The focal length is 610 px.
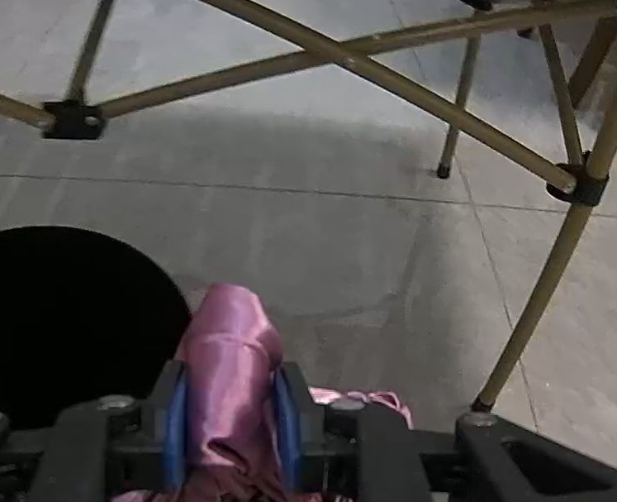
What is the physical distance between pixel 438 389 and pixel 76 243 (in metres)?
0.447

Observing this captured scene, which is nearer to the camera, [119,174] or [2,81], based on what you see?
[119,174]

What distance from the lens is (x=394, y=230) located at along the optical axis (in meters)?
0.872

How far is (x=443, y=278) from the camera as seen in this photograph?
2.673 ft

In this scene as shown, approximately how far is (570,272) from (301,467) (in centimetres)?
84.9

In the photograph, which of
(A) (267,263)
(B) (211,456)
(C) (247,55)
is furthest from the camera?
(C) (247,55)

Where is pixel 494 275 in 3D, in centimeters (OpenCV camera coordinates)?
(26.0, 3.5, 83.0)

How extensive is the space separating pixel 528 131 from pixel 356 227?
0.476 metres

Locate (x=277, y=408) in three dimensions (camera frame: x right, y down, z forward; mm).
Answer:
(-6, 32, 121)

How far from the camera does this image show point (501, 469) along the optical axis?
3.08 inches

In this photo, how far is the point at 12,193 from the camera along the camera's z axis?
0.841 meters

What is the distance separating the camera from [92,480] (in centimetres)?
7.1

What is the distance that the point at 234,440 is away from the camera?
0.119 m

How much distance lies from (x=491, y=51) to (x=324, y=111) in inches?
21.60

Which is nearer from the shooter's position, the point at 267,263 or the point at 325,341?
the point at 325,341

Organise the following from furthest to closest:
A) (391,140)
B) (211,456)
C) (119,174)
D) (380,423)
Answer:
1. (391,140)
2. (119,174)
3. (211,456)
4. (380,423)

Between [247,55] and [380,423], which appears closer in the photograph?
[380,423]

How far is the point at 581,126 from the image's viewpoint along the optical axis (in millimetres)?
1161

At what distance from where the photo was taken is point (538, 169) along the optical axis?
44.1cm

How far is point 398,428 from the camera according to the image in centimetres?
9.2

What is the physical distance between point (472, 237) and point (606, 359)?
265 millimetres

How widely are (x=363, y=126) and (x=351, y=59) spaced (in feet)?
2.233

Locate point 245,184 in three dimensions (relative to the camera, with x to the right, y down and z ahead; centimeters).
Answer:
(-9.3, -9.8, 90.7)
